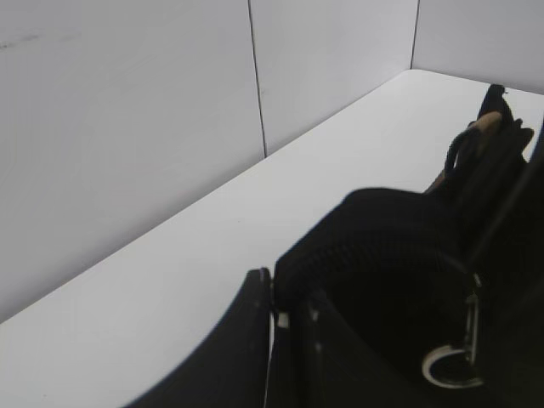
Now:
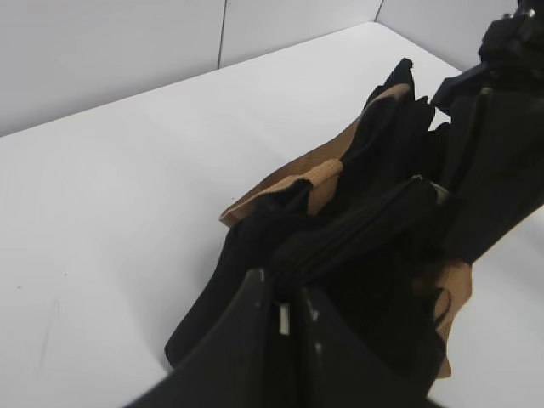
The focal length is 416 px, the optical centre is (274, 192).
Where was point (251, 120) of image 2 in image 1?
[312, 199]
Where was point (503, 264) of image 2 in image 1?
out of view
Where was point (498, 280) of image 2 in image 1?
out of view
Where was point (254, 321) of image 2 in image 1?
on the gripper
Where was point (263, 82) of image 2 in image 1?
[315, 157]
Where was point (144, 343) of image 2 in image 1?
out of view
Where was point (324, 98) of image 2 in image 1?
[383, 156]
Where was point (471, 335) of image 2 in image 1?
out of view
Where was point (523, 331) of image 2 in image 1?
out of view
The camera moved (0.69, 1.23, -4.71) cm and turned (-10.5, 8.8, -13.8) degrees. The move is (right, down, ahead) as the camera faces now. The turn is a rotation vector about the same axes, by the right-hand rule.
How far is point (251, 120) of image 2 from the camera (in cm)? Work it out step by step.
In image 1: (312, 199)
Lens distortion: small
With the camera's turn undone = (312, 199) rotated by (10.5, -8.8, 13.8) degrees = (255, 124)
Shift in x = 255 − 251 = 4 px, too small to triangulate
Depth ≈ 53.0 cm
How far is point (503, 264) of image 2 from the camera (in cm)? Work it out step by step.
In image 1: out of view, so can't triangulate
Depth ≈ 46.7 cm
